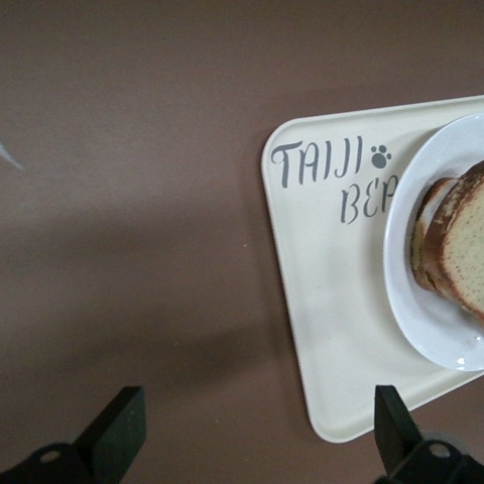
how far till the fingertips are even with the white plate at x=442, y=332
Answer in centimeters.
19.2
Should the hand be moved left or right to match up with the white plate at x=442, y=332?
right
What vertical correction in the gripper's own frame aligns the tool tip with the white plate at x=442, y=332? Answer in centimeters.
3.4 down
